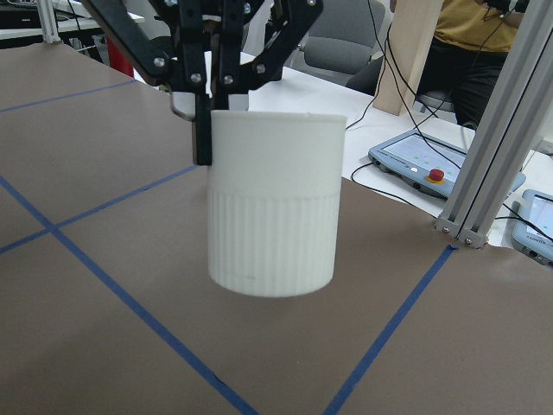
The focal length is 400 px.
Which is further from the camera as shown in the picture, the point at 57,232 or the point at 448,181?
the point at 448,181

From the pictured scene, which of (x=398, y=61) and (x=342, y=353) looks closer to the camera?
(x=342, y=353)

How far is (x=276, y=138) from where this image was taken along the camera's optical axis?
8.04 inches

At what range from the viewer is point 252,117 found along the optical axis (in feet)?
0.665

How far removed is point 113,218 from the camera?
21.33 inches

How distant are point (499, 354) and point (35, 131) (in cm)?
78.8

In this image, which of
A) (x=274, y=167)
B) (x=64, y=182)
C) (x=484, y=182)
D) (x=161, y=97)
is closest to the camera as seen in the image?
(x=274, y=167)

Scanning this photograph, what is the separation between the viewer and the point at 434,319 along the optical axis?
0.446 meters

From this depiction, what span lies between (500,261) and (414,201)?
0.311 m

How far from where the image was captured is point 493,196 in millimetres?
506

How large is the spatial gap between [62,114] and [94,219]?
1.202 ft

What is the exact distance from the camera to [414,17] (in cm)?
108.1

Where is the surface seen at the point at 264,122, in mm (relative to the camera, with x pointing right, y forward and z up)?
(-6, 202, 42)

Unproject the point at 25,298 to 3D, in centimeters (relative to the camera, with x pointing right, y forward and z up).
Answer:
(-26.7, 42.1, -9.8)

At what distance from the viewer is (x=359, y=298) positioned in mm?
462

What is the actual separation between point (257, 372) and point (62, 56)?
104.9 cm

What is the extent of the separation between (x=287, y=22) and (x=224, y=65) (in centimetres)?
4.5

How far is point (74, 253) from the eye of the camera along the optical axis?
1.585ft

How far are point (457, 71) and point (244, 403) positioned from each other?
4.755ft

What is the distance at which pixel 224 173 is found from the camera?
0.716ft

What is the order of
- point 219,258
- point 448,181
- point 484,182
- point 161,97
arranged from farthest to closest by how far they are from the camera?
point 161,97, point 448,181, point 484,182, point 219,258

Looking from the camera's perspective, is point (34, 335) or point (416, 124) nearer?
point (34, 335)

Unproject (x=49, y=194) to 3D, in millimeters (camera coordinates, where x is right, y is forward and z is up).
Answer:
(-328, 574, 17)
